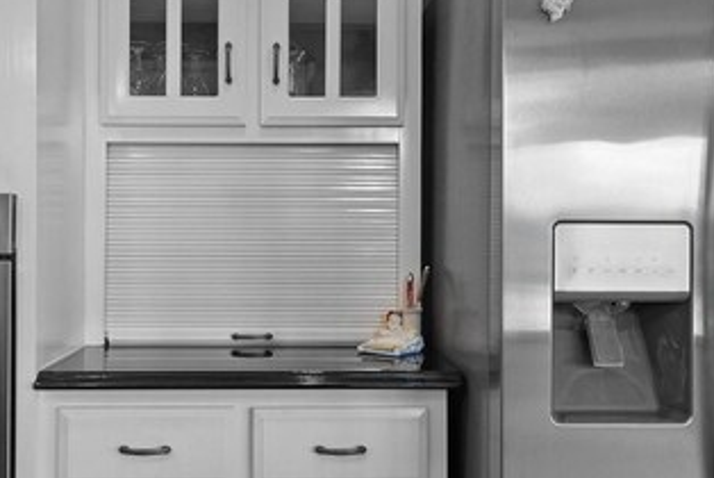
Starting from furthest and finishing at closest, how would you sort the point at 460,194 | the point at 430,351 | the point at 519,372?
the point at 430,351 → the point at 460,194 → the point at 519,372

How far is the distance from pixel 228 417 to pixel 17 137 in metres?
0.72

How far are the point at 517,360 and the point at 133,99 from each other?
3.88 feet

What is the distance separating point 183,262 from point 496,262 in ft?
3.27

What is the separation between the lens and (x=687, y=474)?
1.56 meters

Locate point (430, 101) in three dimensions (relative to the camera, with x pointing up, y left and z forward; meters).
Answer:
(0.36, -0.19, 2.26)

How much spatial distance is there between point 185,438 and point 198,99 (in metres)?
0.85

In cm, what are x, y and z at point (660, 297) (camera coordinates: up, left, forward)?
(-10, -53, 154)

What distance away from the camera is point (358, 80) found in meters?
2.19

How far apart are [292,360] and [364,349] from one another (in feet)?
0.61

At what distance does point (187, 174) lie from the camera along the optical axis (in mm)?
2243

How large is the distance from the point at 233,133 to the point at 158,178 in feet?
0.81

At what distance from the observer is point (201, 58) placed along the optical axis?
7.09ft

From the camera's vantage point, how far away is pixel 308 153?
2.26 metres

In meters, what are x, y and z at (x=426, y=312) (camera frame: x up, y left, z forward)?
(-0.19, -0.18, 2.26)

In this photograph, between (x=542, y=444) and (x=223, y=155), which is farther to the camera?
(x=223, y=155)

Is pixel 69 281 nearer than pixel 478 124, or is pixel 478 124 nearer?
pixel 478 124

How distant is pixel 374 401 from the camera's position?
5.96 feet

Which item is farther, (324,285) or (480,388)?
(324,285)

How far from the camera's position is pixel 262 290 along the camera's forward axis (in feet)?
7.49

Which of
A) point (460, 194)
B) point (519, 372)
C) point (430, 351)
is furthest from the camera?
point (430, 351)

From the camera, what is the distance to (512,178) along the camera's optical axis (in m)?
1.54

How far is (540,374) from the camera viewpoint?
154 cm
